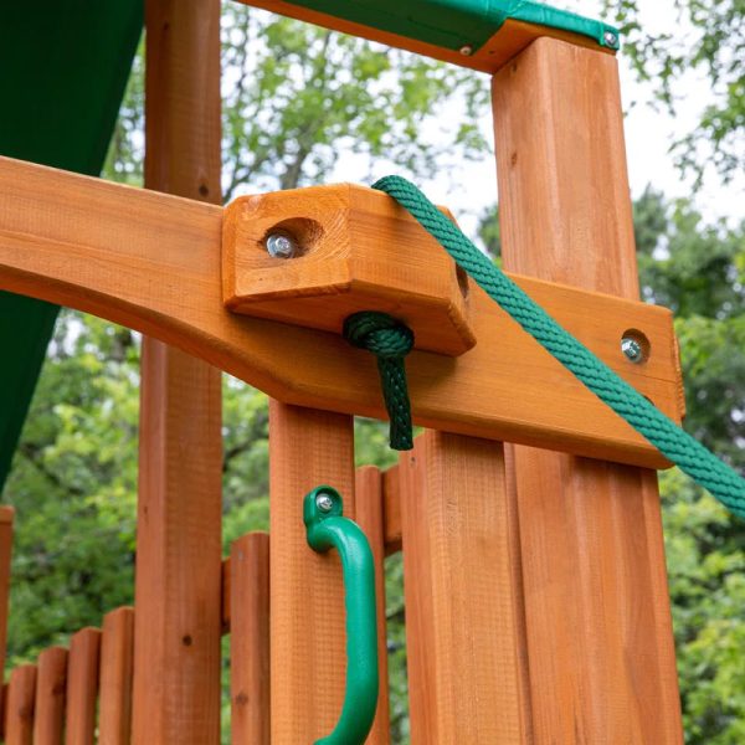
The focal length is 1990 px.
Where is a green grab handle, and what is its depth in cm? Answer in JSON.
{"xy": [355, 605], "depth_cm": 179.8}
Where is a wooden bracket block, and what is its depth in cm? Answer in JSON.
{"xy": [342, 266], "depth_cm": 187.7}
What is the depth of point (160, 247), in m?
1.865
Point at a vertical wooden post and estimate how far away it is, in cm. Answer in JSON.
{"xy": [304, 573], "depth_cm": 187.4}
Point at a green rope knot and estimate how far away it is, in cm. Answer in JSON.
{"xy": [389, 365], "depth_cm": 192.1}
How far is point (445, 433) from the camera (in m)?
2.017
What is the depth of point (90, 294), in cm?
182.8
